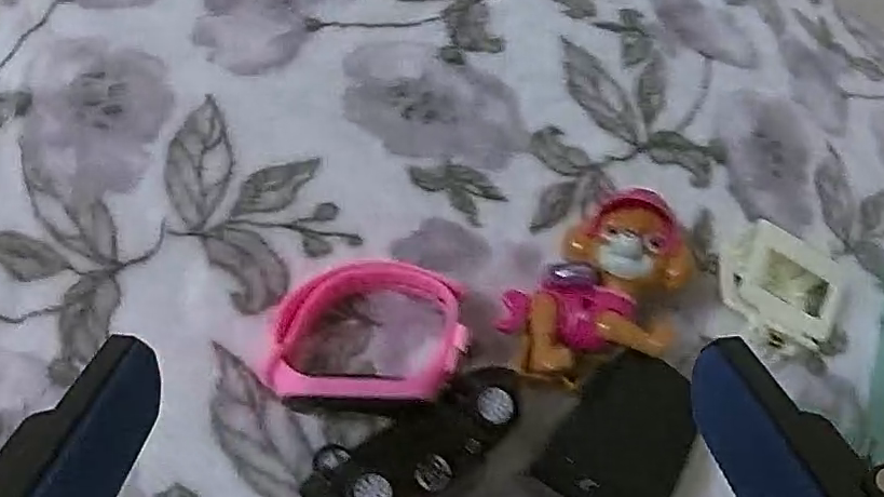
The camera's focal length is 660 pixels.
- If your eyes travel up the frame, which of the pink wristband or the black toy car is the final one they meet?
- the pink wristband
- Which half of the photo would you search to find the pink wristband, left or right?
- left
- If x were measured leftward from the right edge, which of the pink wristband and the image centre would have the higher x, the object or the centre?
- the object
